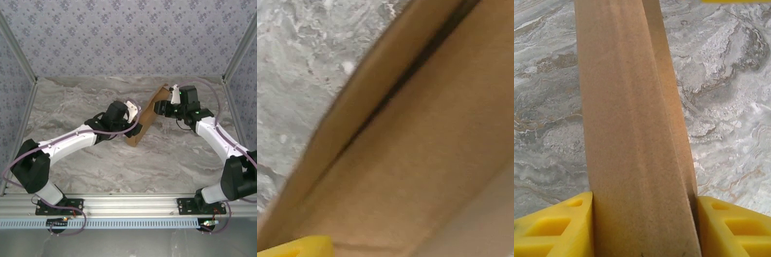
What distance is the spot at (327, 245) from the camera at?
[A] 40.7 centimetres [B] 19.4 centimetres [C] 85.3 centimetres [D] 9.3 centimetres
D
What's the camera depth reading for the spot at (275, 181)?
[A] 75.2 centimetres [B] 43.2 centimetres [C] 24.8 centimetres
B
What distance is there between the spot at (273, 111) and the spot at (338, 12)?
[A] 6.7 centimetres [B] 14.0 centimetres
B
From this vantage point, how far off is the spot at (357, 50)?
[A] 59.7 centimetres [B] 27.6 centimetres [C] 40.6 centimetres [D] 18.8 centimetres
C
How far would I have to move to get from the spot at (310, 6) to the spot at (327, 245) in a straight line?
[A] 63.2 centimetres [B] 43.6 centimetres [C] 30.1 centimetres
B
